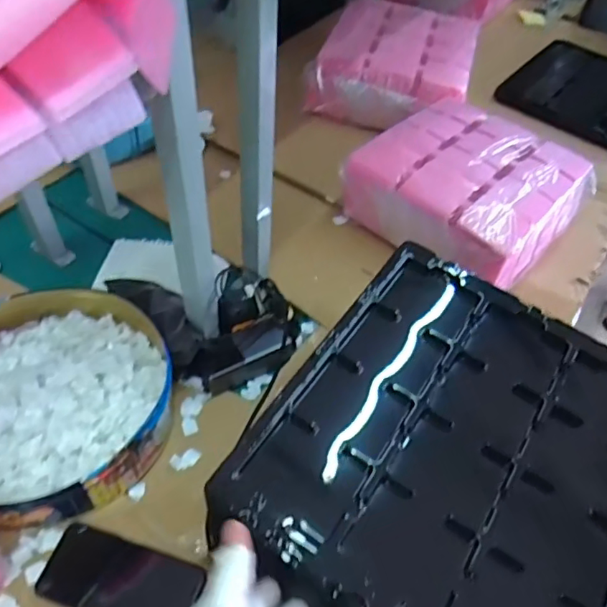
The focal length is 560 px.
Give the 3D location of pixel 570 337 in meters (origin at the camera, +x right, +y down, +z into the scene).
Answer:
(0.288, 0.037, 0.596)

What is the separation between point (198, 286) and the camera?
25.78 inches

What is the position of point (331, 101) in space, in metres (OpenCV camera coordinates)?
(0.057, -0.403, 1.118)

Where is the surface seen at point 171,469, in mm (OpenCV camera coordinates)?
(-163, 206, 687)

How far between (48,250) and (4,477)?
14.17 inches

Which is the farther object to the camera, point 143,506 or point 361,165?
point 361,165

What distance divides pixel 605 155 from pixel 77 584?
4.410 feet

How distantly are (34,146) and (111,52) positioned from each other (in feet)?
0.282

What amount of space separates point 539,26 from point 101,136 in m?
1.404

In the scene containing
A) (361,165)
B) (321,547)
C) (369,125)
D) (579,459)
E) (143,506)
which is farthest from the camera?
(369,125)

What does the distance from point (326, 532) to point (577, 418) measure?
273mm

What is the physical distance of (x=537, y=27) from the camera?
4.702 feet

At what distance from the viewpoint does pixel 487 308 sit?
616 millimetres

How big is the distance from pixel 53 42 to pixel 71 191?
0.660m

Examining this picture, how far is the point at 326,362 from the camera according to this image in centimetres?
56.1

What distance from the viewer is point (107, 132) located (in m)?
0.408

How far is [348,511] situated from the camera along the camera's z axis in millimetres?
483

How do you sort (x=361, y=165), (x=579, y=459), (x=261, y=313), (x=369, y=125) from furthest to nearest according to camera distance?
(x=369, y=125) → (x=361, y=165) → (x=261, y=313) → (x=579, y=459)

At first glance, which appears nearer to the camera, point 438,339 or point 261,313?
point 438,339

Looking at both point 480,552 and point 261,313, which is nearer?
point 480,552

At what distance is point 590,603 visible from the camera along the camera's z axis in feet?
1.458

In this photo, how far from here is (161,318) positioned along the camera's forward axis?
2.435 feet

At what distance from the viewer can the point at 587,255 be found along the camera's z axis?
3.188 ft
